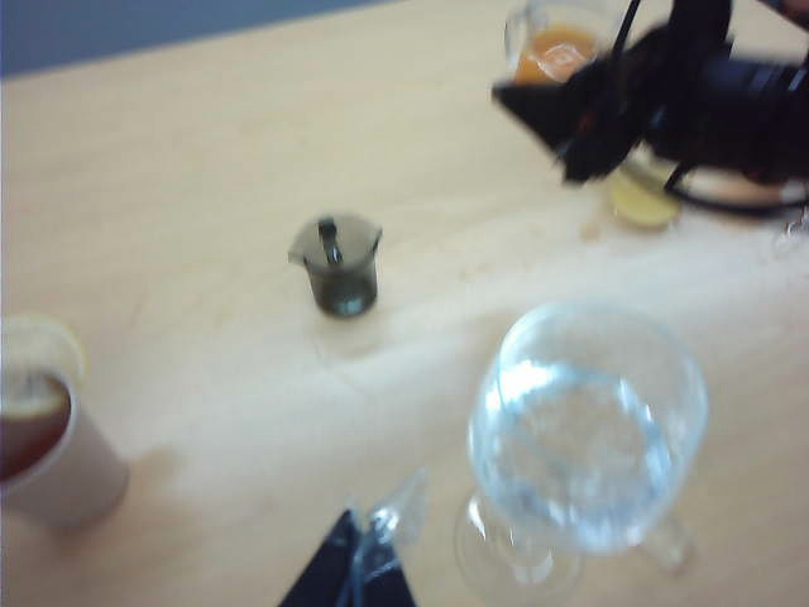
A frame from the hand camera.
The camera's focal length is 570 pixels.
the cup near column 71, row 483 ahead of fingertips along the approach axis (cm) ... 16
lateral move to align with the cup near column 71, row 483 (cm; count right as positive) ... -18
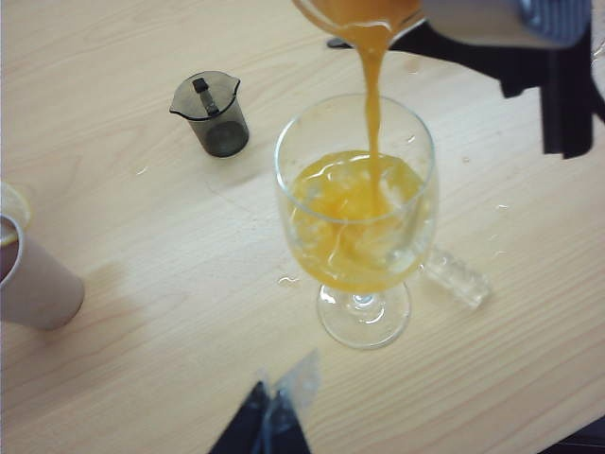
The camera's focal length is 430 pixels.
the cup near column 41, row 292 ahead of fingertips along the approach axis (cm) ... 20
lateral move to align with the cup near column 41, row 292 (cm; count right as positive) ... -20
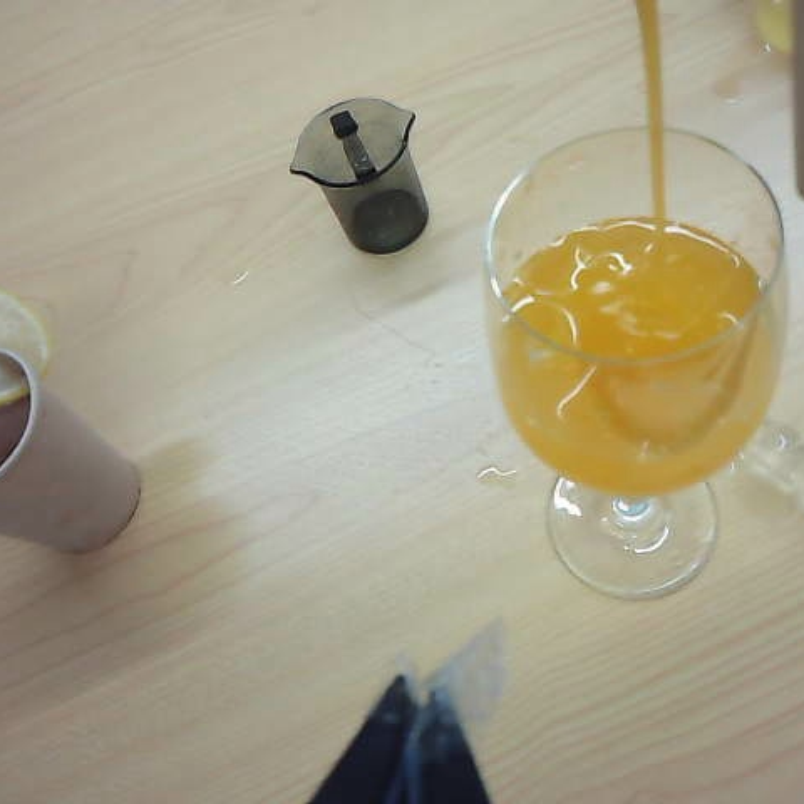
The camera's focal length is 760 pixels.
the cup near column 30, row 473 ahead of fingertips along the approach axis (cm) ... 19
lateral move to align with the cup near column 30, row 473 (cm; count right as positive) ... -18
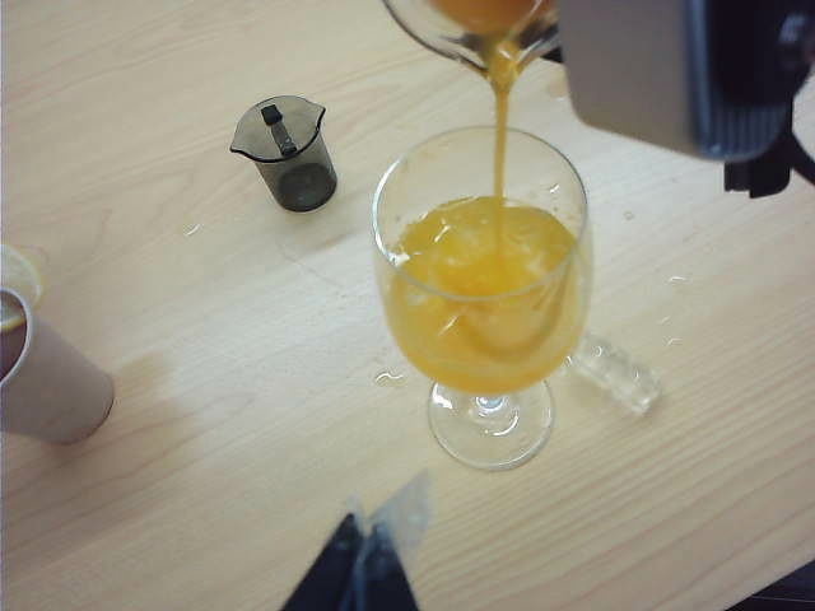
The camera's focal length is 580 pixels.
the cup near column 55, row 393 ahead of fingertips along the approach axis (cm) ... 20
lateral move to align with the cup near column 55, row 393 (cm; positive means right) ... -20
